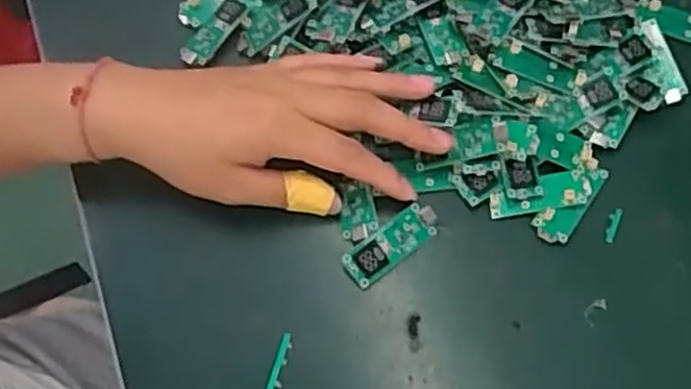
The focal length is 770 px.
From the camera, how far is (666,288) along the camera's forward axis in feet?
1.21

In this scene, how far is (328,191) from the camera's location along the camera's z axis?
38.0 cm

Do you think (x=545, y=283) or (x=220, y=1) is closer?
(x=545, y=283)

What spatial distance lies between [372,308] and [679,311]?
14.8 cm

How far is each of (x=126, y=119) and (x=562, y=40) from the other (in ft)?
0.73

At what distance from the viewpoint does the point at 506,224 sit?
1.263 feet

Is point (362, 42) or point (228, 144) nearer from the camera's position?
point (228, 144)

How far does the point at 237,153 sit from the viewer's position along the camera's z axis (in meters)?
0.36

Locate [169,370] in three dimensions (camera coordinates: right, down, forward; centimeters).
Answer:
(-8.4, 8.4, 36.9)

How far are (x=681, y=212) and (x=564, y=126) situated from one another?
0.238 feet

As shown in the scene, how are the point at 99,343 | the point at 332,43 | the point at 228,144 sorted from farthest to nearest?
the point at 99,343 > the point at 332,43 > the point at 228,144

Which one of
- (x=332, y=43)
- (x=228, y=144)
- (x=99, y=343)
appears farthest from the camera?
(x=99, y=343)

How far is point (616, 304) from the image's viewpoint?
1.206ft

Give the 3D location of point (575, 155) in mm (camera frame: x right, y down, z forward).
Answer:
(119, -20, 391)

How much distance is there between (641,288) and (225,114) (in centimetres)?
21.7

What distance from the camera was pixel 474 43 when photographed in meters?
0.40

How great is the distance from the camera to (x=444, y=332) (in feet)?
1.21

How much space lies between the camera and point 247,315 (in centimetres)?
37.5

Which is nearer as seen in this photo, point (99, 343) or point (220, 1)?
point (220, 1)

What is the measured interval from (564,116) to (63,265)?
1.734 ft

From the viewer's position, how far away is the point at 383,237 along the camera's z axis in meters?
0.38

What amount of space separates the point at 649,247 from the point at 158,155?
245mm

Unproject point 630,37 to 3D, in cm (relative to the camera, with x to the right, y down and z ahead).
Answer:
(15.5, -8.6, 41.1)
